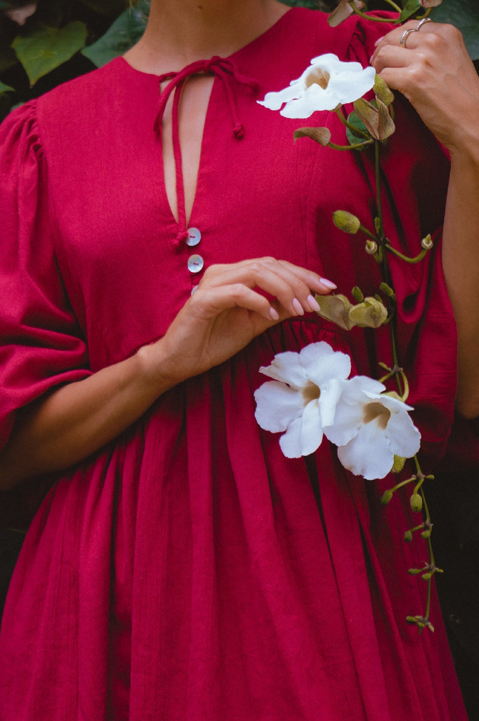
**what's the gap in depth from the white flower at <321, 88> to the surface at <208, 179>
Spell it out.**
One hundred thirty millimetres

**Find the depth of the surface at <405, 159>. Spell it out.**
Nine hundred seventy millimetres

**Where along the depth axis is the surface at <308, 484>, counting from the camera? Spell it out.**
Nine hundred thirty-one millimetres

